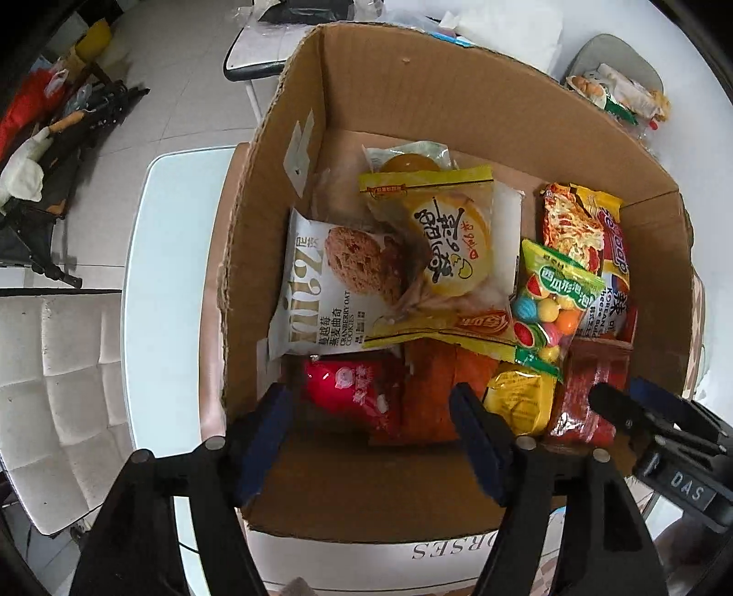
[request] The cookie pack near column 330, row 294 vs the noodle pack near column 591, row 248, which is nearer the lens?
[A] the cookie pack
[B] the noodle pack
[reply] [A] the cookie pack
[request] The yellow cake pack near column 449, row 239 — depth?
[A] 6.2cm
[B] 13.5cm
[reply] [B] 13.5cm
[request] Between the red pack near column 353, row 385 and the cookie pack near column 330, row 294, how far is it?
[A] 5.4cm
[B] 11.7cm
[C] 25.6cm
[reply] [A] 5.4cm
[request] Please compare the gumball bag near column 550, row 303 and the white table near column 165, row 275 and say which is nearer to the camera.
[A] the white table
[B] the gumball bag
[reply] [B] the gumball bag
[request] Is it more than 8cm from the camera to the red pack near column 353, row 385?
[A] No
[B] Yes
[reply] [B] Yes
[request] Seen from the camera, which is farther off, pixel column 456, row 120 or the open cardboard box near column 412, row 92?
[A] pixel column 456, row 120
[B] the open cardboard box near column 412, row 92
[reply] [A] pixel column 456, row 120
